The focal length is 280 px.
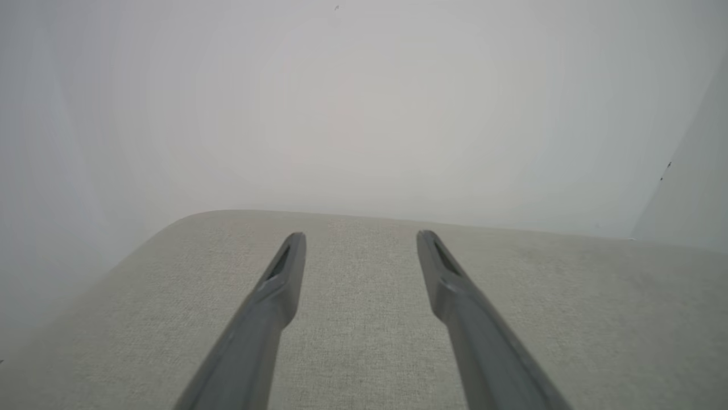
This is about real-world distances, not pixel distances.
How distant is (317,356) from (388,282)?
4.53 inches

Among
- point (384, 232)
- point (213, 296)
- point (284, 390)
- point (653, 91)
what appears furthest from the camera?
point (653, 91)

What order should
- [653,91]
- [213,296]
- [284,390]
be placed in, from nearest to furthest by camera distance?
[284,390] → [213,296] → [653,91]

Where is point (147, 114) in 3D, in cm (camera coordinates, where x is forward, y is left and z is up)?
(54.0, 42.9, 15.9)

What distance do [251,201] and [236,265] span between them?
0.311 m

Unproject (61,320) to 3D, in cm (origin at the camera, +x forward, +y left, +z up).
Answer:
(25.9, 30.2, -12.6)

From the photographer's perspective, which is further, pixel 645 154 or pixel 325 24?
pixel 645 154

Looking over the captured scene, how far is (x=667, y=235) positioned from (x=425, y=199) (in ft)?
2.172

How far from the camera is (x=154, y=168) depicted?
591 millimetres

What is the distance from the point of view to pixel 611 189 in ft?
2.099

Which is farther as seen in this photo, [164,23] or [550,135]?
[550,135]

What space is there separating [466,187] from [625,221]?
0.437 meters

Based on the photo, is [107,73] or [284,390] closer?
[284,390]

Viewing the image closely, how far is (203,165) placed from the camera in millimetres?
589

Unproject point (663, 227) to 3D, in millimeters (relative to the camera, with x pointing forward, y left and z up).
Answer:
(688, -776, -85)

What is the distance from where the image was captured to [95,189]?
24.01 inches

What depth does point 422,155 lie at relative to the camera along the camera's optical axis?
58.9 centimetres

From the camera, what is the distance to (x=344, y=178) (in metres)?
0.606

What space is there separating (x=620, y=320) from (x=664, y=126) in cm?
57.3

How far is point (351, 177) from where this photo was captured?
605mm

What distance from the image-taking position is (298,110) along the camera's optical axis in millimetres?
543

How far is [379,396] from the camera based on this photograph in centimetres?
20.7

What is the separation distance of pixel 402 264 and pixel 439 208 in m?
0.323
